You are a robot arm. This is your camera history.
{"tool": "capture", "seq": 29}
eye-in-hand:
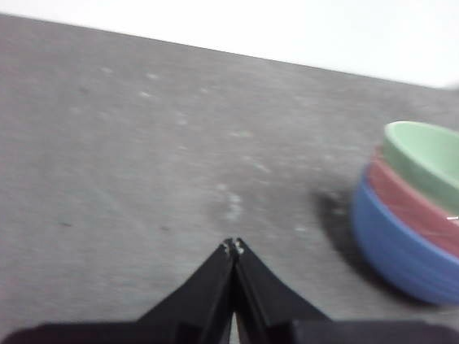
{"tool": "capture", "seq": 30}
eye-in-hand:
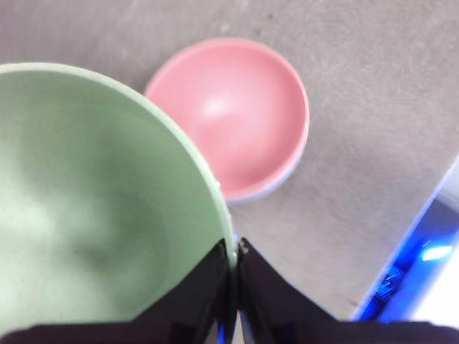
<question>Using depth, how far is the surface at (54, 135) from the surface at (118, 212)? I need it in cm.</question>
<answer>approx. 4.5 cm</answer>
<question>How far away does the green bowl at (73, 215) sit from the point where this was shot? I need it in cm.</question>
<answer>approx. 17.9 cm</answer>
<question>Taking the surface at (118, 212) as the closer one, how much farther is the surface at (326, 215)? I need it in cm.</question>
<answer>approx. 21.0 cm</answer>
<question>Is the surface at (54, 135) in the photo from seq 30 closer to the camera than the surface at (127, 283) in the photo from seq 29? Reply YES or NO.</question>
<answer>YES</answer>
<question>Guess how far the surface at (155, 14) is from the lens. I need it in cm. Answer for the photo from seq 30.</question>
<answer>approx. 47.3 cm</answer>
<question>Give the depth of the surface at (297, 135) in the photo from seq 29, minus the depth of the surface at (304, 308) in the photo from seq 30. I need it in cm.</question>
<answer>45.0 cm</answer>
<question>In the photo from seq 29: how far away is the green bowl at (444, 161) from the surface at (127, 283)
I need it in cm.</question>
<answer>approx. 30.4 cm</answer>
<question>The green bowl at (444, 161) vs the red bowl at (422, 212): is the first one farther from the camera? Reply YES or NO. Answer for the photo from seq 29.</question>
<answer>YES</answer>
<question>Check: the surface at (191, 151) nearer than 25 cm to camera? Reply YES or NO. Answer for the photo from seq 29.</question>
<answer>NO</answer>
